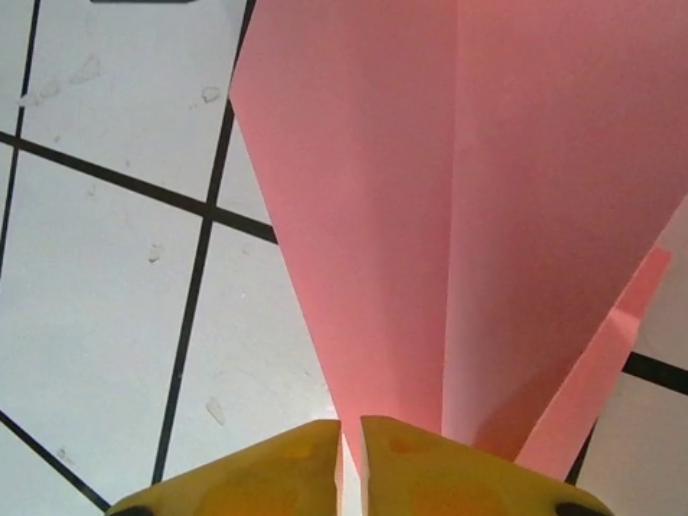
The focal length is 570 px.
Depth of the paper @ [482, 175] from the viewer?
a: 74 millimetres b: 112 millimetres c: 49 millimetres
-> b
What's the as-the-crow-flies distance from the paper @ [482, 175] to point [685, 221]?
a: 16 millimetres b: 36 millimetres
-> b
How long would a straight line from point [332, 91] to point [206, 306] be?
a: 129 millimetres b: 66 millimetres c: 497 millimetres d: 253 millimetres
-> b
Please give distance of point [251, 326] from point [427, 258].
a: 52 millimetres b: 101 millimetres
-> a
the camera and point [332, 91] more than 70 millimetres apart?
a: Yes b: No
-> a
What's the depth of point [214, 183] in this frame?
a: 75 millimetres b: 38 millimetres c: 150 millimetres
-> c
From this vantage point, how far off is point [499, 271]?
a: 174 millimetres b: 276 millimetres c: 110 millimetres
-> c
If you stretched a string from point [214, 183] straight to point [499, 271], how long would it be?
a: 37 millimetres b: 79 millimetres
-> b
